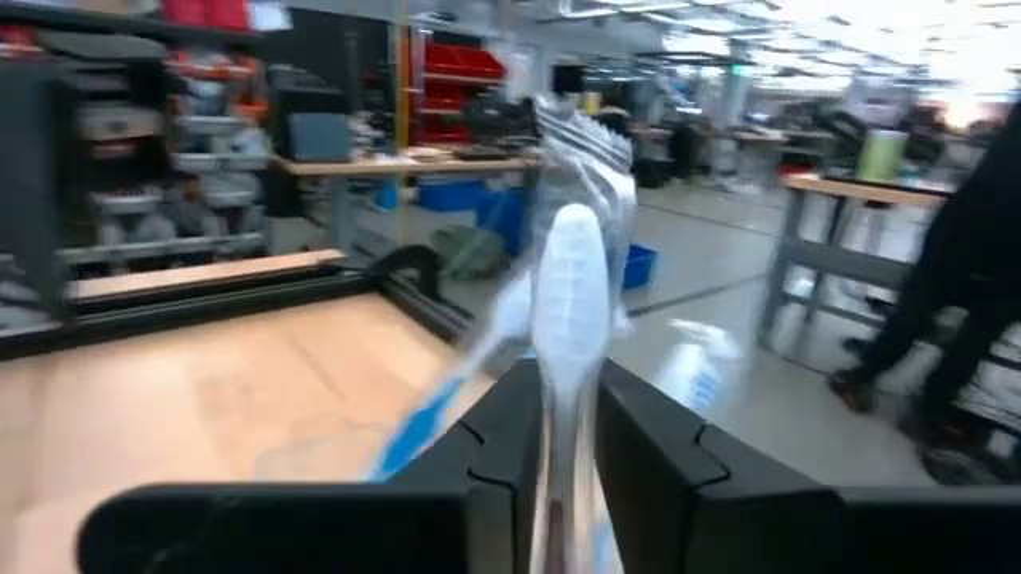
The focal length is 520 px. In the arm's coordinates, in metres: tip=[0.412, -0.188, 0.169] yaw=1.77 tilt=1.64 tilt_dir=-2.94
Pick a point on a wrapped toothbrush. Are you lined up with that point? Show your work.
Wrapped toothbrush: pixel (562, 321)
Going straight down, the gripper lands at: (562, 376)
Offset right in the picture ≈ -0.003 m
Offset up in the picture ≈ -0.008 m (measured parallel to the ground, though from here the point appears above the landing spot)
Picture right, in the arm's axes = (cos(yaw), sin(yaw)) = (cos(1.77), sin(1.77)) = (-0.198, 0.980)
Picture up, in the arm's axes = (-sin(yaw), cos(yaw)) = (-0.980, -0.198)
Move = offset right × picture right + offset up × picture up = -0.003 × (-0.198, 0.980) + (-0.008) × (-0.980, -0.198) = (0.008, -0.001) m
Target = tip + move = (0.412, -0.188) + (0.008, -0.001) = (0.420, -0.189) m
Distance to move = √(0.008² + (-0.001)²) = 0.008 m
Lined up (within 0.02 m)? 0.008 < 0.02, so yes
